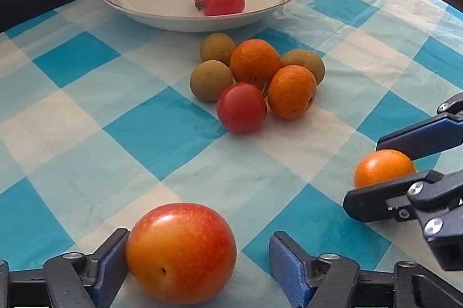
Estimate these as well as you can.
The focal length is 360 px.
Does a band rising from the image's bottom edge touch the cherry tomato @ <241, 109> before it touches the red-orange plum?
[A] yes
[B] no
B
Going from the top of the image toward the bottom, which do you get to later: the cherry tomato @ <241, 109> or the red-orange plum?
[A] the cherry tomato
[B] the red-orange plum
B
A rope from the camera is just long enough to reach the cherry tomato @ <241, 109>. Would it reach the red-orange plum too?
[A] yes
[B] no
A
